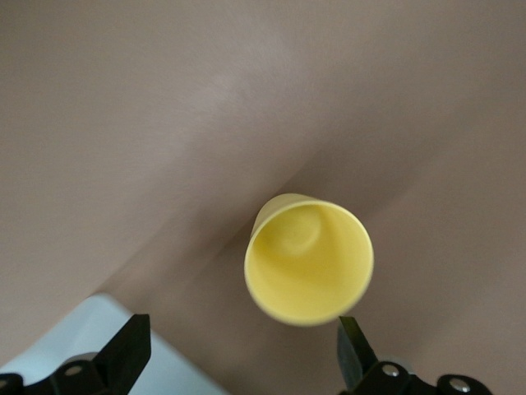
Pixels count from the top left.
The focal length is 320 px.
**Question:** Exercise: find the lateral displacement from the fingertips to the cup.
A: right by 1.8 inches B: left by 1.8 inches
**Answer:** A: right by 1.8 inches

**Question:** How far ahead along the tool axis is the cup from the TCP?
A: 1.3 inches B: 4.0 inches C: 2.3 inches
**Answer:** B: 4.0 inches

